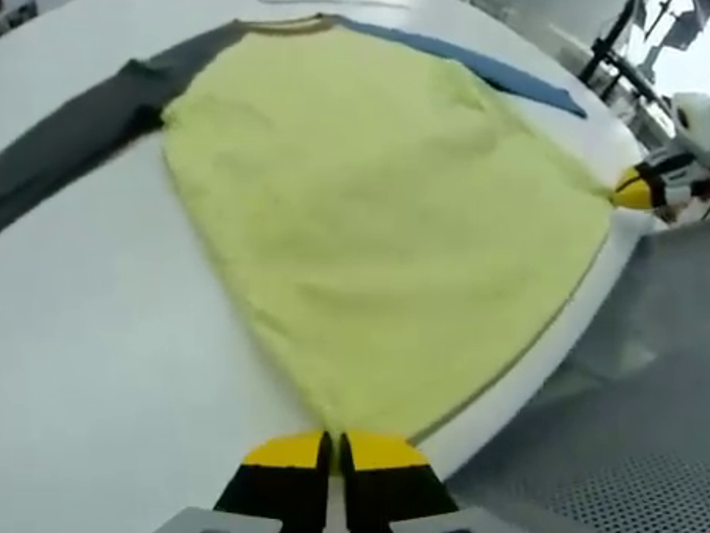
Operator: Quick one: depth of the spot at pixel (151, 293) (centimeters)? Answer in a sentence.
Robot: The camera is separated from the spot at pixel (151, 293) by 13.8 centimeters.
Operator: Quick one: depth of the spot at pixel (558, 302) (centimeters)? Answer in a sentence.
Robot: The camera is separated from the spot at pixel (558, 302) by 19.0 centimeters.
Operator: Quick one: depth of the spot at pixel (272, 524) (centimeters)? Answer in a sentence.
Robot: The camera is separated from the spot at pixel (272, 524) by 5.5 centimeters.
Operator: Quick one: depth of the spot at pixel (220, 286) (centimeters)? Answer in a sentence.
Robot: The camera is separated from the spot at pixel (220, 286) by 14.8 centimeters.
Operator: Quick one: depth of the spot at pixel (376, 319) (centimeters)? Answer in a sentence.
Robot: The camera is separated from the spot at pixel (376, 319) by 15.3 centimeters.
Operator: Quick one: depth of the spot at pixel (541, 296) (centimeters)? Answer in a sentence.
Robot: The camera is separated from the spot at pixel (541, 296) by 18.7 centimeters.
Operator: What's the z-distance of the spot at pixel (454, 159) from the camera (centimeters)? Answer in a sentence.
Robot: The range from the camera to the spot at pixel (454, 159) is 23.3 centimeters.
